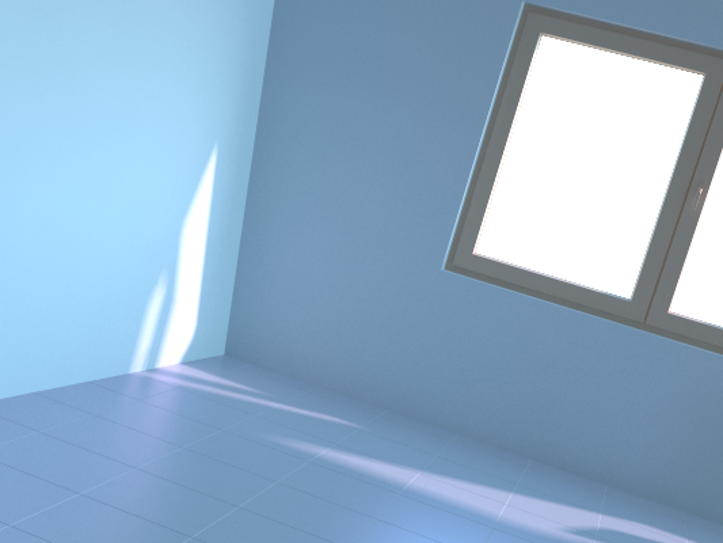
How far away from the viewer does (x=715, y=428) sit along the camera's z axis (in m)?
5.37

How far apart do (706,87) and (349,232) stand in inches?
67.4

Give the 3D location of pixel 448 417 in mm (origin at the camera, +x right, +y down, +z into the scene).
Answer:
(405, 684, 5643)

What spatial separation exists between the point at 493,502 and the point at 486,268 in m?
1.38

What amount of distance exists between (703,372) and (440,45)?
1.88m

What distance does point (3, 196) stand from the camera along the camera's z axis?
12.1 ft

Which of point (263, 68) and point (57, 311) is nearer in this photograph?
point (57, 311)

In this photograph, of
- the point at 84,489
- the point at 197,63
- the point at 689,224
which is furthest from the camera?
the point at 689,224

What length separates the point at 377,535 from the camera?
377 centimetres

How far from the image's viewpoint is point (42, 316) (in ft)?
13.6

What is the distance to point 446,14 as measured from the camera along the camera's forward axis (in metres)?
5.59

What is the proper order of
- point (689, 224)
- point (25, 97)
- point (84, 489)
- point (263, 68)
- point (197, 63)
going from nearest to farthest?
point (84, 489), point (25, 97), point (197, 63), point (689, 224), point (263, 68)

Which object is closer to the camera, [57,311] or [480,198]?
[57,311]

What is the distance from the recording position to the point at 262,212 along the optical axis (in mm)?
5828

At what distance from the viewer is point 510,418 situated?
18.3ft

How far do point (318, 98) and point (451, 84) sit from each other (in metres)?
0.63

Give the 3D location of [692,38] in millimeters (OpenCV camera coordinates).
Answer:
(1427, -1003, 5348)

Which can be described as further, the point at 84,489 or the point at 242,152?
the point at 242,152

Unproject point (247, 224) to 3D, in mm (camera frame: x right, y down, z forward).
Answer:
(-556, -227, 5848)

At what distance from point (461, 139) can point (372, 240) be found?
0.63m

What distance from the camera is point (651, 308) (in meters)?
5.47

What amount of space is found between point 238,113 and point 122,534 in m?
2.80

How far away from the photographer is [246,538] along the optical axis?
339 centimetres
